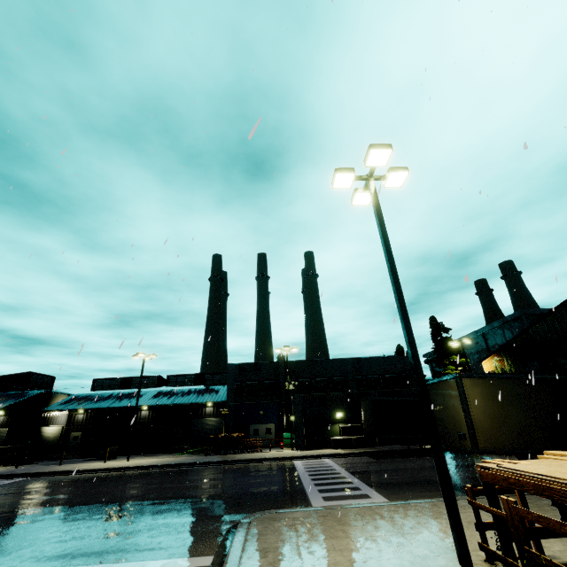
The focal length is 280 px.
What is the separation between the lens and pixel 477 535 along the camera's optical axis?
21.4 ft

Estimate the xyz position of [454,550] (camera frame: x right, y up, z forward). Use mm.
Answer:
(3550, -5532, 5871)

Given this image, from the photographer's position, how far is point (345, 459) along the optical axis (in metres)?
21.9

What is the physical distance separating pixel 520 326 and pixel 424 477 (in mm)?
42092

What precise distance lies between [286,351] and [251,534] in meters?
24.1

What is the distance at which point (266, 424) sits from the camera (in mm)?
35344

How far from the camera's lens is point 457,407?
11398 mm

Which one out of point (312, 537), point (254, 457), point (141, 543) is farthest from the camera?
point (254, 457)

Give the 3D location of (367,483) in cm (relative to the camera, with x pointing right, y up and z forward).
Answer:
(400, -955, 1355)

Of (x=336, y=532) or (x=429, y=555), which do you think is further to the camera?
(x=336, y=532)

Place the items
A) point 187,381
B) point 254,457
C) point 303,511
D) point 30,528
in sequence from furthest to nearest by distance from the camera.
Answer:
1. point 187,381
2. point 254,457
3. point 30,528
4. point 303,511

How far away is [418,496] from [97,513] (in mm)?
12524

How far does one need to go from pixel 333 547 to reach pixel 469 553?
8.96 feet

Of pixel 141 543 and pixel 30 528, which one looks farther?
pixel 30 528

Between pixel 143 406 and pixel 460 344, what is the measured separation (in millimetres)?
39739

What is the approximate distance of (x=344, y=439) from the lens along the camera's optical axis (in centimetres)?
2667

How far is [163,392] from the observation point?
41938 mm

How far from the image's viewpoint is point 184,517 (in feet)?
32.6

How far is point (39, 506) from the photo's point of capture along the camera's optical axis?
12750 millimetres

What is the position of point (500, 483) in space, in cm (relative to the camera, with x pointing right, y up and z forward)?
(392, -361, 512)

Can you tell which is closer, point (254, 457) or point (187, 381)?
point (254, 457)

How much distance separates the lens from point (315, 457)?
75.7 ft

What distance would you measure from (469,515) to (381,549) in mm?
3540
